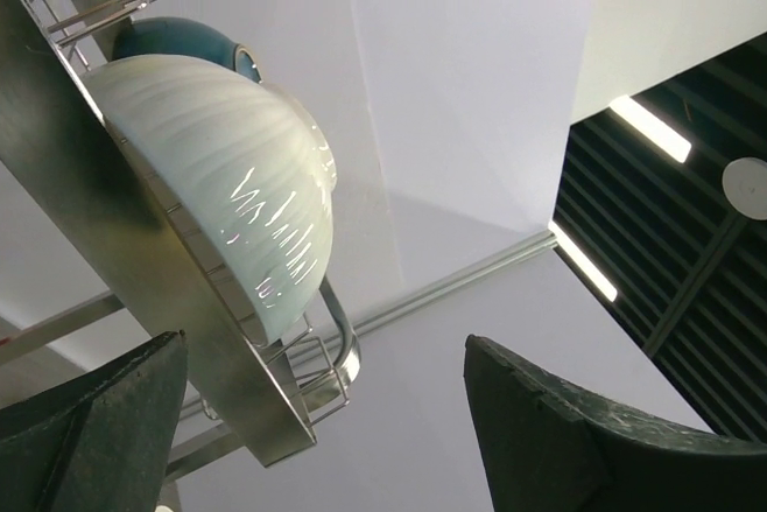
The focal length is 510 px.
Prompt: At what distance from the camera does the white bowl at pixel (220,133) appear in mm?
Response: 148 millimetres

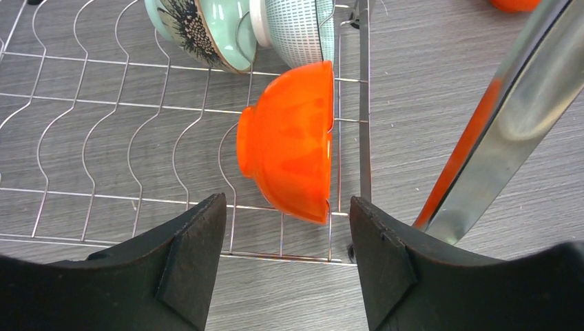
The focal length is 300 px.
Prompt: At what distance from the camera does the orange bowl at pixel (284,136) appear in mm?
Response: 171 millimetres

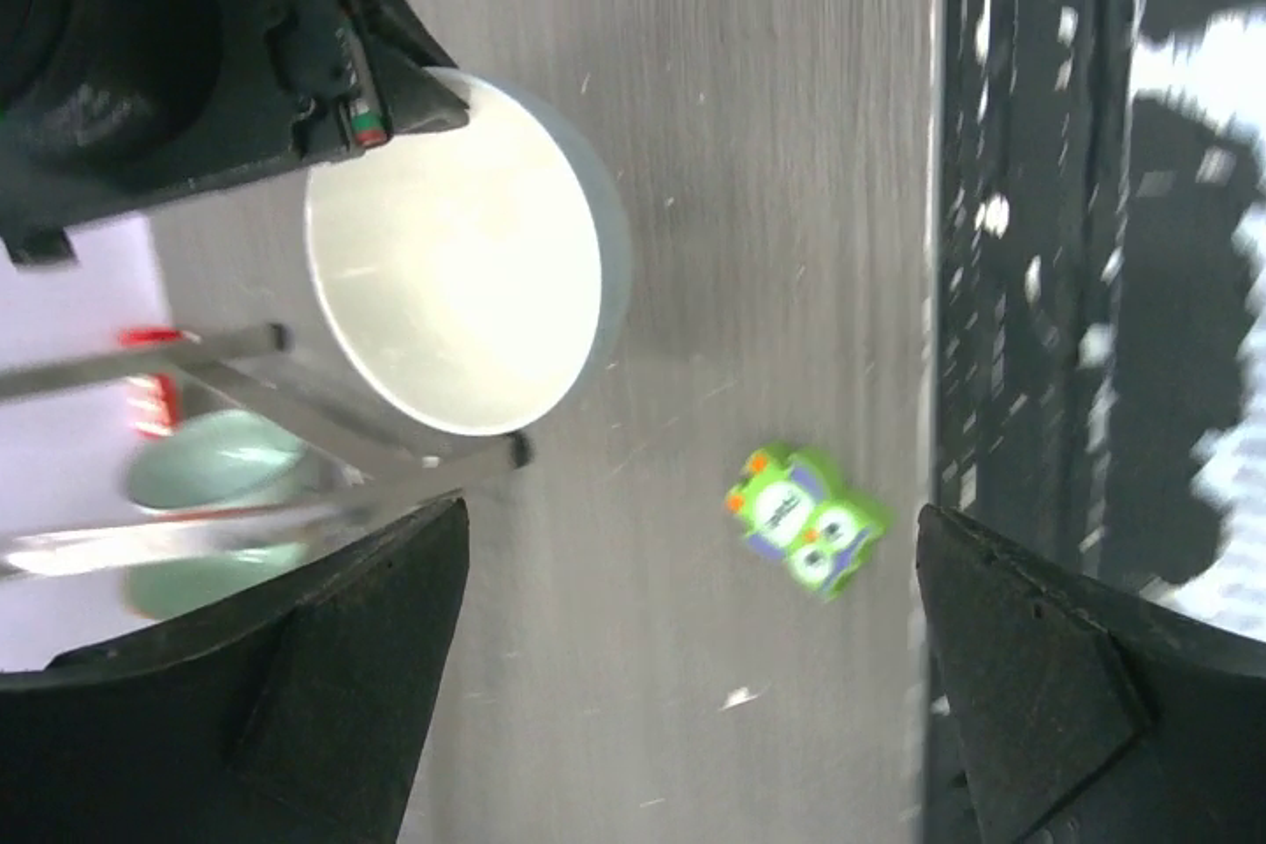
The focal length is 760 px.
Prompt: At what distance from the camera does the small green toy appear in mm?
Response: 351 millimetres

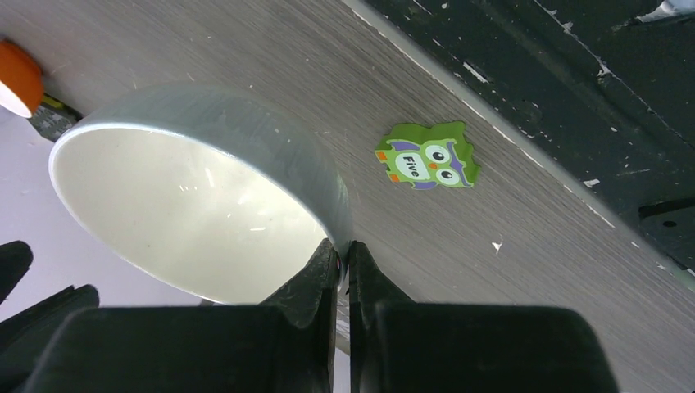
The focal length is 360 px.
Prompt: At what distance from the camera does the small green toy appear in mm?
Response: 254 millimetres

